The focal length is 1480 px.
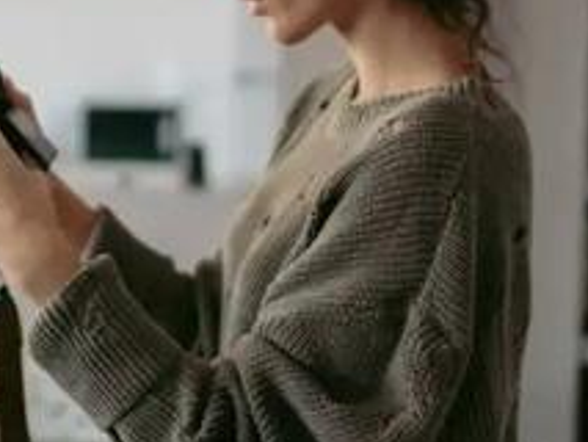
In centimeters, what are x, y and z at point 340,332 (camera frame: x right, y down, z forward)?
(3, 7, 96)

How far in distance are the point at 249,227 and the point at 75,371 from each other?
0.23 meters

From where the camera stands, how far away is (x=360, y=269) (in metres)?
0.96

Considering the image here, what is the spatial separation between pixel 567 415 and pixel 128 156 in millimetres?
2574

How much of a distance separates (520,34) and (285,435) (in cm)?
211

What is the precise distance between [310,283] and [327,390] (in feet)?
0.24

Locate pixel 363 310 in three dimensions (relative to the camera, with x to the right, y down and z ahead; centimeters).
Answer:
(4, 6, 96)

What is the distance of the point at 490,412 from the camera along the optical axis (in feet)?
3.36

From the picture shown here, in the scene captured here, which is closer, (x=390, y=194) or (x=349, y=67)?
(x=390, y=194)

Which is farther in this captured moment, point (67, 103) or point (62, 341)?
point (67, 103)

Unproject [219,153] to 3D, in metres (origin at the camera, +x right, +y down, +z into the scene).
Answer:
(-0.27, -0.25, 5.42)

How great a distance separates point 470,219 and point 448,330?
0.24ft

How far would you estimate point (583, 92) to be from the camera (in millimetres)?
3000

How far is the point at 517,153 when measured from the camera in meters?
1.04

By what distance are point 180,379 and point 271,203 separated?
215mm

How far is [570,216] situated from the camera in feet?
9.96

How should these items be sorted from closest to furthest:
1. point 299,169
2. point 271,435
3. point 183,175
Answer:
point 271,435
point 299,169
point 183,175

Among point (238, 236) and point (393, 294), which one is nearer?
point (393, 294)

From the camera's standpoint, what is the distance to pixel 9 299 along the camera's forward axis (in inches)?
44.7

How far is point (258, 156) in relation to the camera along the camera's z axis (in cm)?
538

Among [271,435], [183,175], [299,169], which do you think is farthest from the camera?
[183,175]

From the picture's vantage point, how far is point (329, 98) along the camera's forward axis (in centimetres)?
124

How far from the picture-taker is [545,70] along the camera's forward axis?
3.00 meters
